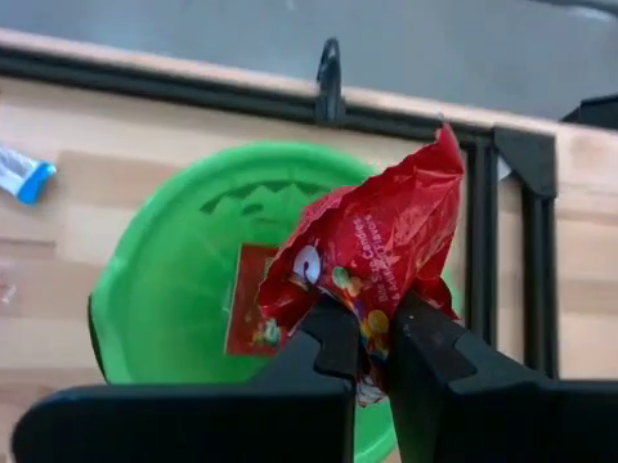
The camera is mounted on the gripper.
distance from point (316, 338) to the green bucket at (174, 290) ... 8 inches
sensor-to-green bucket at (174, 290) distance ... 10 inches
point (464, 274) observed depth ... 14 inches
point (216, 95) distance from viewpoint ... 14 inches
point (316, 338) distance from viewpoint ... 3 inches
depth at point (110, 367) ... 7 inches
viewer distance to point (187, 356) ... 10 inches
